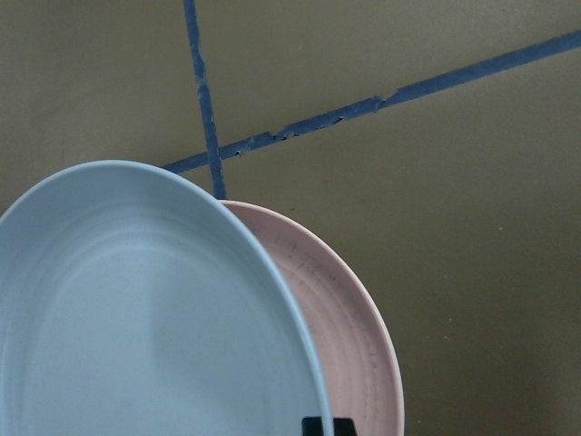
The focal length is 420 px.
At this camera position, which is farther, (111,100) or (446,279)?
(111,100)

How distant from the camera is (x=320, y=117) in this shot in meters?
0.29

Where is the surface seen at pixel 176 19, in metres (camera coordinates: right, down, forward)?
(-0.094, -0.161, 0.343)

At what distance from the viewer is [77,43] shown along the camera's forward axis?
37.8 cm

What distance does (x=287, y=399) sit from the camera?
0.17 meters

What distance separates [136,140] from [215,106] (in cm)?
7.5

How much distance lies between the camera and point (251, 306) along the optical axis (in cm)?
18.1

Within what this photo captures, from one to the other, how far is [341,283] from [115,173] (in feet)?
0.44

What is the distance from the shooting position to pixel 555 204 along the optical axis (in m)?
0.24

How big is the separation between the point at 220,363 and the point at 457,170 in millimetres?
177

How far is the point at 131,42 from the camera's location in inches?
14.02

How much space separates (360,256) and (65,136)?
0.915 ft

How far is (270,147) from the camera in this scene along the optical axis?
30.0cm

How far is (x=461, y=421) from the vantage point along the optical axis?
0.24 m

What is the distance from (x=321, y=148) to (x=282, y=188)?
1.51 inches

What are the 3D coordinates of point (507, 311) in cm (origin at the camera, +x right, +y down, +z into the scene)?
(12.3, 5.4, 23.8)

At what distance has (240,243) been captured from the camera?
18.4 centimetres

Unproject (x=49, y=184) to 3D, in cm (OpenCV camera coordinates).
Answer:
(-11.0, -1.4, 19.0)

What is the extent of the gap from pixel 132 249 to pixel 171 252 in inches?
0.82

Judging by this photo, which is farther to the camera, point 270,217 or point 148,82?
point 148,82

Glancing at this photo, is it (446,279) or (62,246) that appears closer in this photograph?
(62,246)

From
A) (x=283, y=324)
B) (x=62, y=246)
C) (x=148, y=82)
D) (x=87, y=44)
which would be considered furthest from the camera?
(x=87, y=44)

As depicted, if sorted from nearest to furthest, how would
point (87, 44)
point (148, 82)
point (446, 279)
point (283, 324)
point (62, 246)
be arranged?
point (283, 324), point (62, 246), point (446, 279), point (148, 82), point (87, 44)
